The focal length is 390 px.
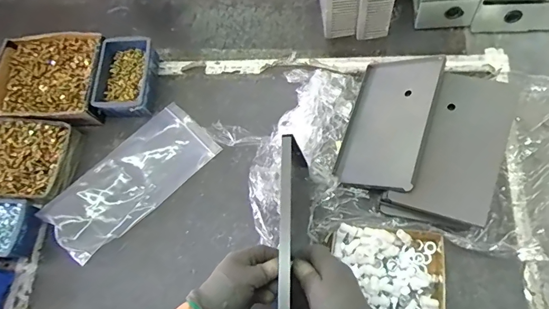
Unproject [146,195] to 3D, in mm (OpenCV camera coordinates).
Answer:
(-221, 75, 714)

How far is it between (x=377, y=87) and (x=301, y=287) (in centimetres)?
39.9

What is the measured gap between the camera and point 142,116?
79.6cm

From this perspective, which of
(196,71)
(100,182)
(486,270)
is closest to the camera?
(486,270)

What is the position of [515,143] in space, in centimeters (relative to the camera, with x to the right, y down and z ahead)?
(41.9, -1.9, 63.2)

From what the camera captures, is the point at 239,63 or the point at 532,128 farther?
the point at 239,63

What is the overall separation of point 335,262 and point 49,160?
57.9 centimetres

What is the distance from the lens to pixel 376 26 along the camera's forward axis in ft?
2.437

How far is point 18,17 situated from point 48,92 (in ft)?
0.914

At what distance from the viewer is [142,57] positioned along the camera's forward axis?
807 mm

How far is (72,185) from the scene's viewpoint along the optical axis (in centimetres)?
75.5

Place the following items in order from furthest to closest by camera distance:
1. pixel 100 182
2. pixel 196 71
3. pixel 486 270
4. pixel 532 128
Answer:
pixel 196 71 > pixel 100 182 > pixel 532 128 > pixel 486 270

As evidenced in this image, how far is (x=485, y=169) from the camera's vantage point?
570 mm

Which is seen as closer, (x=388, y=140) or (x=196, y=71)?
(x=388, y=140)

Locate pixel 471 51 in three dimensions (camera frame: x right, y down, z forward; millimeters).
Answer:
(382, -199, 727)

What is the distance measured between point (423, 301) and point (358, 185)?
0.206 m

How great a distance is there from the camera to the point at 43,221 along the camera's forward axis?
2.432 ft

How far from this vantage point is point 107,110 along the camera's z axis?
2.565 ft

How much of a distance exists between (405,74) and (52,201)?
66.8 centimetres

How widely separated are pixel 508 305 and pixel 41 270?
0.781 meters

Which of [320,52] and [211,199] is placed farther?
[320,52]

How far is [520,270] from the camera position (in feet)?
1.810

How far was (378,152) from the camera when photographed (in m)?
0.626
